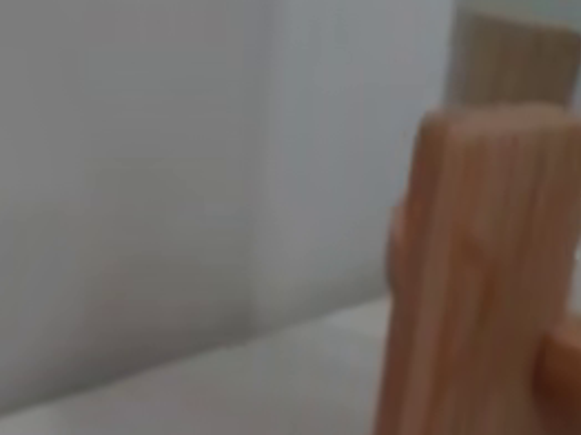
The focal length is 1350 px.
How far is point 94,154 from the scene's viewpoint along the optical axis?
1.364 feet

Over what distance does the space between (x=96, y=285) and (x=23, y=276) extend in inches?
1.20

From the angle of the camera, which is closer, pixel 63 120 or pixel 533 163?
pixel 533 163

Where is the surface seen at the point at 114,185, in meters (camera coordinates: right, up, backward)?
(-0.056, 0.010, -0.425)

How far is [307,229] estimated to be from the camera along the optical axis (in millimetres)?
504

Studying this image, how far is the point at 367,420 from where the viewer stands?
17.05 inches

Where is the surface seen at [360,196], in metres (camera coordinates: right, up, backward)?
(0.027, 0.008, -0.522)

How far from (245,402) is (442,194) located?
0.718ft

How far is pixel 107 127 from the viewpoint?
1.364 ft

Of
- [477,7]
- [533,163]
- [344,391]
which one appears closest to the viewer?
[533,163]

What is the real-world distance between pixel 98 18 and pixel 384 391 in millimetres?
193

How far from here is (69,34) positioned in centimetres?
39.4

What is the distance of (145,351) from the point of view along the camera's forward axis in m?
0.461

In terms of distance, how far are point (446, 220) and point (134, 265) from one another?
0.228m

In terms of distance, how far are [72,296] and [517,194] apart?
22.4cm

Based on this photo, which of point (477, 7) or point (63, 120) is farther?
point (63, 120)

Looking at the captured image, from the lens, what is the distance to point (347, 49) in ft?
1.603

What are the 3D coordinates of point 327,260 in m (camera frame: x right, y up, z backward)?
(0.014, -0.017, -0.520)

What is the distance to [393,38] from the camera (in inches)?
19.92

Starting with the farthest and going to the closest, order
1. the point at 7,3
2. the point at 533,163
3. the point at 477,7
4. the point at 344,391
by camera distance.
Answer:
1. the point at 344,391
2. the point at 7,3
3. the point at 477,7
4. the point at 533,163

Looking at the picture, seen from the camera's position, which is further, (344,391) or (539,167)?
(344,391)

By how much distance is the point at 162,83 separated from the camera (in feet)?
1.402

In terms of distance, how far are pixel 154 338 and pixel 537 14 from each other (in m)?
0.237
